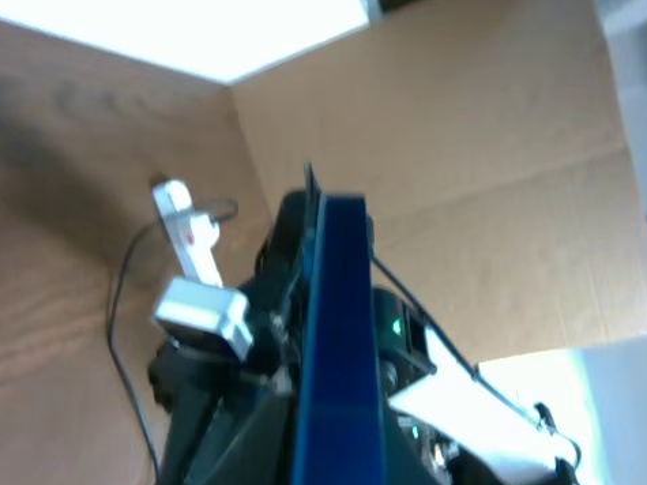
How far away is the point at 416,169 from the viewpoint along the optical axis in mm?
973

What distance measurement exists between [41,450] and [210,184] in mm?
530

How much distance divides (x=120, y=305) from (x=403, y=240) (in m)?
0.65

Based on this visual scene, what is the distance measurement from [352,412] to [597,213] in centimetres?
100.3

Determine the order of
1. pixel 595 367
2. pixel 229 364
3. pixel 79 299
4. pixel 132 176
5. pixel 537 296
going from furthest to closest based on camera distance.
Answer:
pixel 595 367
pixel 537 296
pixel 132 176
pixel 79 299
pixel 229 364

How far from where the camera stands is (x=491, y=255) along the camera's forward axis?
979 millimetres

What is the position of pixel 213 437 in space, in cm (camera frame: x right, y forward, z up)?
(-5.7, 22.9, -10.1)

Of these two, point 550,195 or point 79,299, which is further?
point 550,195

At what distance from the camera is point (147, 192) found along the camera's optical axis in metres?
0.65

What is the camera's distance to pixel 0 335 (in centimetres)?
38.8

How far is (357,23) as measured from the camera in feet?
3.00

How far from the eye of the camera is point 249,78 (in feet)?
3.34

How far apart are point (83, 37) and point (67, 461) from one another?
1.697 feet

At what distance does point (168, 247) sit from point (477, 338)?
0.73 m

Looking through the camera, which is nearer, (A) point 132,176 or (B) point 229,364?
(B) point 229,364

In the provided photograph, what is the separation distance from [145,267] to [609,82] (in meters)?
0.88

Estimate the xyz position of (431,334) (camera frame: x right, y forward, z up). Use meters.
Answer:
(0.088, 0.360, -0.075)

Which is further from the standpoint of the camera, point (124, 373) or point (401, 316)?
point (124, 373)

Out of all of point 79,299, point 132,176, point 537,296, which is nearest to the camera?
point 79,299

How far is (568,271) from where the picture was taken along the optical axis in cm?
94.2

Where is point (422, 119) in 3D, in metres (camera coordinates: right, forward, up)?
(0.211, 0.937, 0.262)

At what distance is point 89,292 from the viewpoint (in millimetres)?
494

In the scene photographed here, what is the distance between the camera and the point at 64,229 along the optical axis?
0.49 meters
